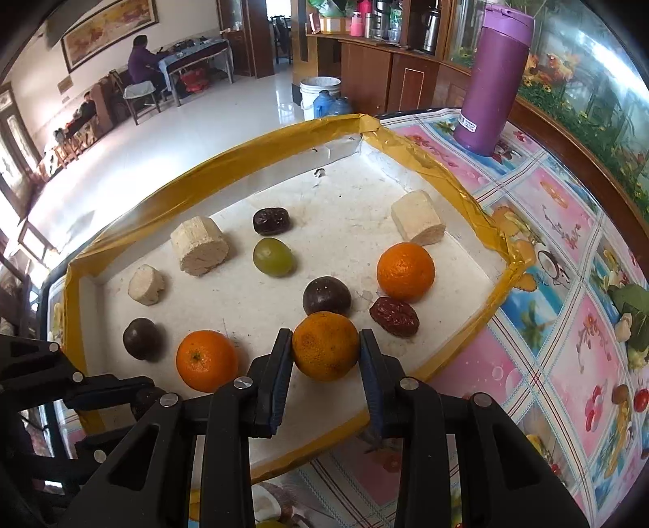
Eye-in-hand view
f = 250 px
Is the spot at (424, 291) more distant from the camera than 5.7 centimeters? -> Yep
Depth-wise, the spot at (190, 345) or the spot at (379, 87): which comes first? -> spot at (190, 345)
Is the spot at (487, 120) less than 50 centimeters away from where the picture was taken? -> Yep
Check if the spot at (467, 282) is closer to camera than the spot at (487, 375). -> Nope
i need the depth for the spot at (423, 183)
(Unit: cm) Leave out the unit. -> 17.8
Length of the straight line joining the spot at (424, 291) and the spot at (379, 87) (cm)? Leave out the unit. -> 138.9
